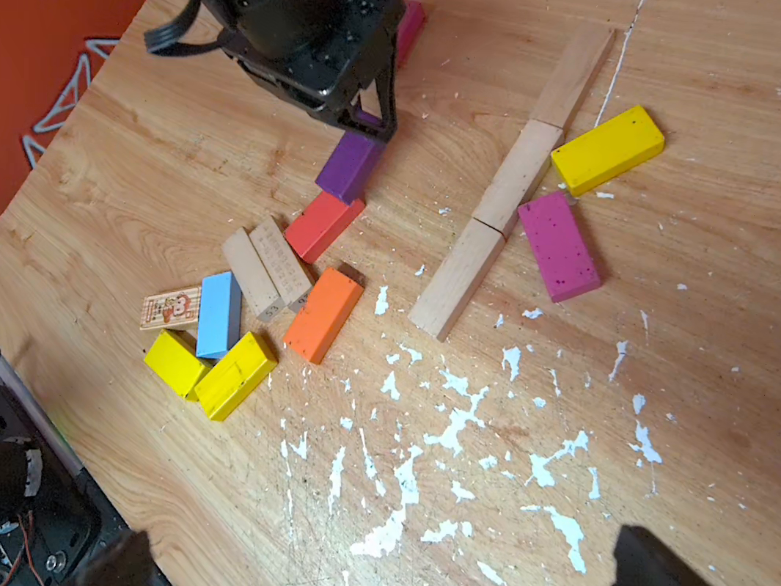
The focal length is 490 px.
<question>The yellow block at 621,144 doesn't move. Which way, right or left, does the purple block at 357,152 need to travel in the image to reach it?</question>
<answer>Right</answer>
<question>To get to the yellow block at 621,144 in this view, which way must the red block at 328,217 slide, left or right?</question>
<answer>Right</answer>
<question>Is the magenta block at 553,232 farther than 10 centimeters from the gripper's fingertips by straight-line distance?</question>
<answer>Yep</answer>
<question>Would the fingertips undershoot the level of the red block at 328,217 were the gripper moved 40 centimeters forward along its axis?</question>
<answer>Nope</answer>
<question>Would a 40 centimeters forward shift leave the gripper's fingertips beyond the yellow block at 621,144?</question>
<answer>Yep</answer>
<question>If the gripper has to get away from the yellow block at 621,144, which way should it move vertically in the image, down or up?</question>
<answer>Down</answer>
